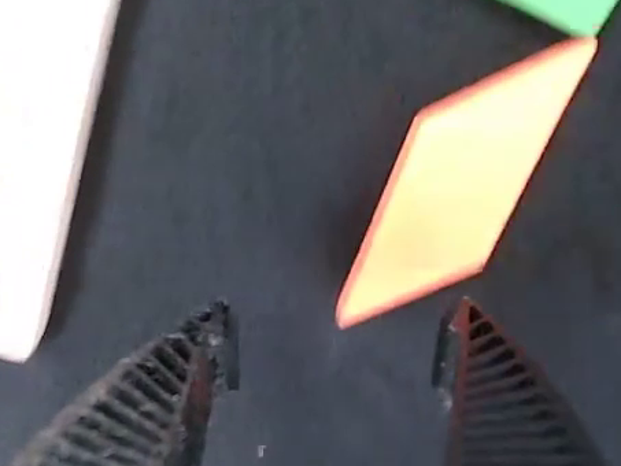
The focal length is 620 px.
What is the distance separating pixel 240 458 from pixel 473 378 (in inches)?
3.50

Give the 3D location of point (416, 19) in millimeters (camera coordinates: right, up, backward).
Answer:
(21, 42, -126)

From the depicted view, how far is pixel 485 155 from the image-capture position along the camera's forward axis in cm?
13.2

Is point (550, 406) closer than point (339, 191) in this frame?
Yes

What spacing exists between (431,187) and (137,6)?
7.0 centimetres

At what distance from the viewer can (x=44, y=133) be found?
0.13 metres

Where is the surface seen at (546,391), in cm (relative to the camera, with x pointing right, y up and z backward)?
(3.6, -2.4, -9.8)

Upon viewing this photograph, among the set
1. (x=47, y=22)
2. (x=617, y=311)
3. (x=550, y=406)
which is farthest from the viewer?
(x=617, y=311)

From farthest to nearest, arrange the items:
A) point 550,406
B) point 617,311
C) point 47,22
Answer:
1. point 617,311
2. point 47,22
3. point 550,406

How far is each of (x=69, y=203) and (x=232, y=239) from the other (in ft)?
0.12

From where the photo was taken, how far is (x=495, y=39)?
128 mm

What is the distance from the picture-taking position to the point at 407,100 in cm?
13.2

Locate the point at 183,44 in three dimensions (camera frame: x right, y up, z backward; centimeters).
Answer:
(-2.6, 3.8, -12.5)

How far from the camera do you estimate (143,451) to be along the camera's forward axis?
88 mm

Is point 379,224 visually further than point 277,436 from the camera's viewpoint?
No

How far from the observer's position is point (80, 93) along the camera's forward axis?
0.410 feet

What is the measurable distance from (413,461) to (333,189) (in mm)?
82

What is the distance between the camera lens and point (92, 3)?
0.393ft

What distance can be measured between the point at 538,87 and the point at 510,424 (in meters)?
0.07

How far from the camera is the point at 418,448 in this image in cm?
16.9

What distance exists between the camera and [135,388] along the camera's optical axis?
0.10 metres

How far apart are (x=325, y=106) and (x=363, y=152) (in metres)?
0.01

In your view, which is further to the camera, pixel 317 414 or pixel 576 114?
pixel 317 414
